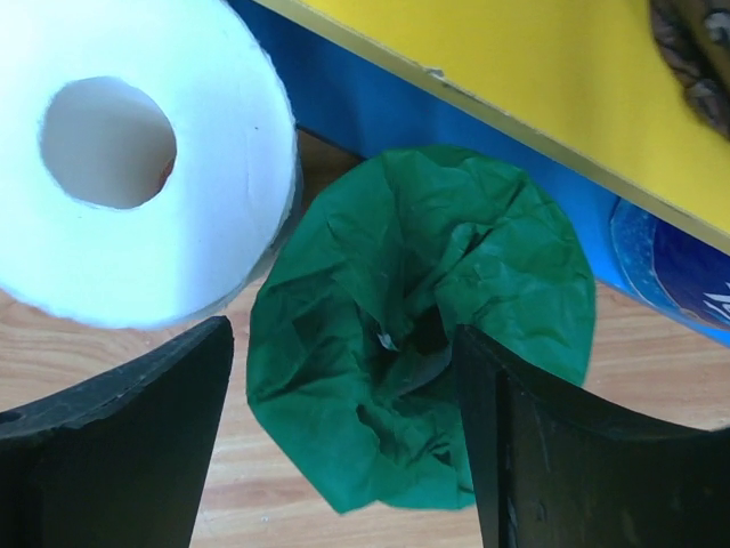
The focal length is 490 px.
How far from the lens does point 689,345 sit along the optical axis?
0.292 m

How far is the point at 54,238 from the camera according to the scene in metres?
0.140

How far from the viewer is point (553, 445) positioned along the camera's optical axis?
2.76 inches

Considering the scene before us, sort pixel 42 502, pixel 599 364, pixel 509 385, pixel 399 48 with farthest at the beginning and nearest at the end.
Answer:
pixel 599 364 > pixel 399 48 > pixel 509 385 > pixel 42 502

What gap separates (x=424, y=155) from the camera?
14.6cm

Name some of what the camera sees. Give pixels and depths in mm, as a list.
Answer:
- upright green roll (418, 331): 159 mm
- blue-wrapped roll (726, 297): 207 mm

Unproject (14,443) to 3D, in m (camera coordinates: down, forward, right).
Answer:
(0.020, 0.057, -0.042)

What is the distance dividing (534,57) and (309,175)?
0.153m

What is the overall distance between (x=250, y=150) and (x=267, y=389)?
0.073 m

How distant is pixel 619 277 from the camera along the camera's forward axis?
0.270 meters

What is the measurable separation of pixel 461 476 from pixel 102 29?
0.171 metres

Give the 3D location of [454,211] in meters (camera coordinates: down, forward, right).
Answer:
(-0.018, 0.146, 0.027)

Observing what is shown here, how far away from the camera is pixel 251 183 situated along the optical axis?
145mm

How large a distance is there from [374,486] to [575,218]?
18.6cm

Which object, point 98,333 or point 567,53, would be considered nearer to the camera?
point 567,53

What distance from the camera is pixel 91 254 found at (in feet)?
0.463

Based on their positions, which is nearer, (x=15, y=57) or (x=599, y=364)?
(x=15, y=57)

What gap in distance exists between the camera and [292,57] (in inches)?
9.95
